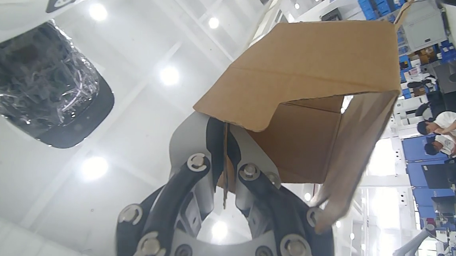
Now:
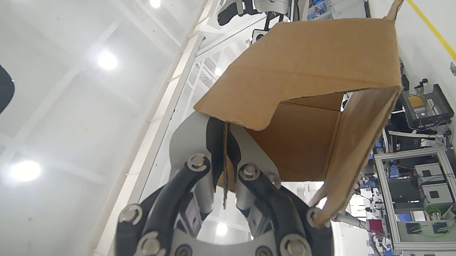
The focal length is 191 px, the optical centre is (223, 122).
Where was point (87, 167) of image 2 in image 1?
[144, 169]
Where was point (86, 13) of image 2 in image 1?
[155, 35]
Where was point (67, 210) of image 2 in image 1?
[123, 207]
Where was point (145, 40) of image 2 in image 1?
[203, 57]
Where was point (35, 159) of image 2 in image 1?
[104, 158]
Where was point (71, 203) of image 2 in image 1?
[127, 200]
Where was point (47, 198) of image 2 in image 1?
[108, 194]
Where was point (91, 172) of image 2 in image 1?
[147, 175]
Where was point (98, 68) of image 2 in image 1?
[161, 82]
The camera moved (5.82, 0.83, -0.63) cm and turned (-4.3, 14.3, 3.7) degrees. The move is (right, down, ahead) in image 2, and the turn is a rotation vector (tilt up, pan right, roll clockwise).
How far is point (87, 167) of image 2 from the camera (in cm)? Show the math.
Match in image 1: (144, 169)
Lens distortion: small
Corrected for the turn = (144, 169) rotated by (4.3, -14.3, -3.7) degrees = (86, 167)
Parallax in x = 86 − 87 = -1 px, too small to triangulate
Depth by eye ≈ 519.1 cm
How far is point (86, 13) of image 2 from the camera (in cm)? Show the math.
Match in image 1: (155, 35)
Lens distortion: too large to triangulate
Depth by eye ≈ 527.9 cm
